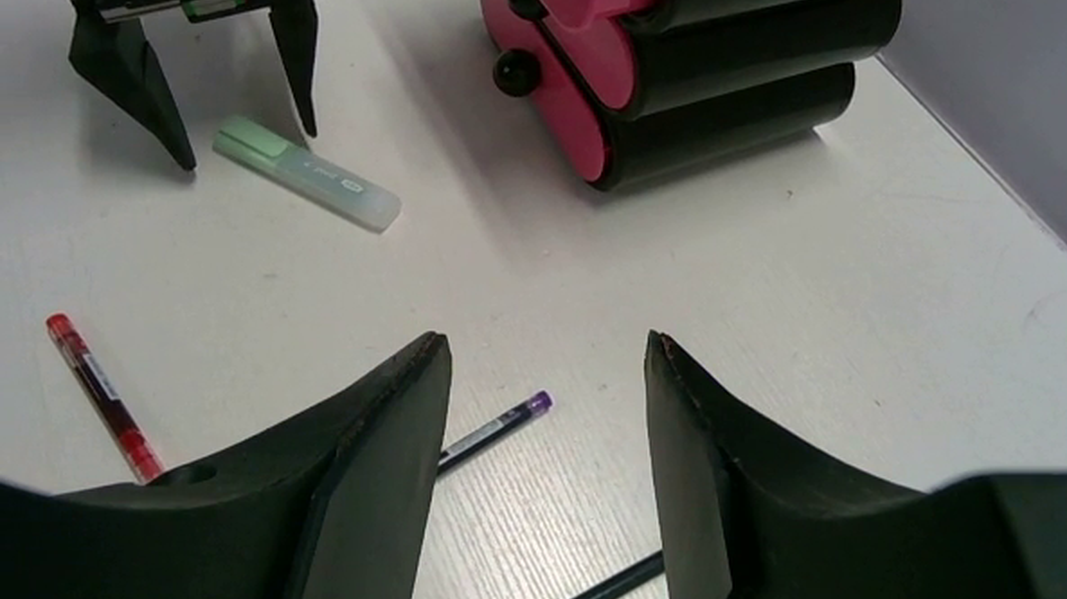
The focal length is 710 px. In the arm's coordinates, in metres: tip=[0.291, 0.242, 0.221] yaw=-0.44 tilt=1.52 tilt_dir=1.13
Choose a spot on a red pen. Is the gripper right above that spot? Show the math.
Red pen: at (137, 452)
Going straight down, the gripper lands at: (478, 578)
Error right in the picture ≈ -0.156 m
Error up in the picture ≈ 0.044 m
Picture right, in the arm's axes = (cos(yaw), sin(yaw)) = (cos(-0.44), sin(-0.44)) = (0.905, -0.426)
Picture up, in the arm's axes = (-sin(yaw), cos(yaw)) = (0.426, 0.905)
Move = error right × picture right + error up × picture up = -0.156 × (0.905, -0.426) + 0.044 × (0.426, 0.905) = (-0.122, 0.106) m
Goal = tip + move = (0.291, 0.242) + (-0.122, 0.106) = (0.169, 0.348) m
Length of the move = √((-0.122)² + 0.106²) = 0.162 m
Lined up (within 0.02 m)? 0.162 ≥ 0.02, so no
